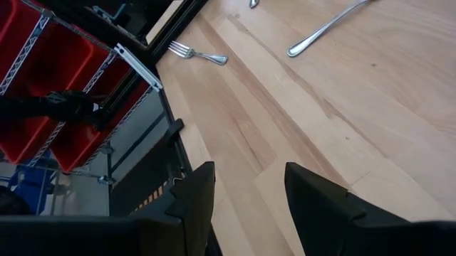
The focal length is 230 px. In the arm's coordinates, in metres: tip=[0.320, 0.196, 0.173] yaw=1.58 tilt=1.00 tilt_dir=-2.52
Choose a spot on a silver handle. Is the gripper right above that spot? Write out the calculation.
Silver handle: at (219, 59)
Spot straight below the gripper: (357, 199)
Offset right in the image ~ -0.196 m
Offset up in the image ~ 0.281 m
Image right, in the arm's axes = (cos(yaw), sin(yaw)) = (cos(1.58), sin(1.58)) = (-0.009, 1.000)
Image up, in the arm's axes = (-sin(yaw), cos(yaw)) = (-1.000, -0.009)
Move = offset right * image right + offset up * image up = -0.196 * (-0.009, 1.000) + 0.281 * (-1.000, -0.009) = (-0.279, -0.199) m
New position = tip + move = (0.320, 0.196) + (-0.279, -0.199) = (0.041, -0.003) m
Distance to move = sqrt((-0.279)**2 + (-0.199)**2) = 0.343 m
Lined up (within 0.02 m)? 0.343 >= 0.02, so no
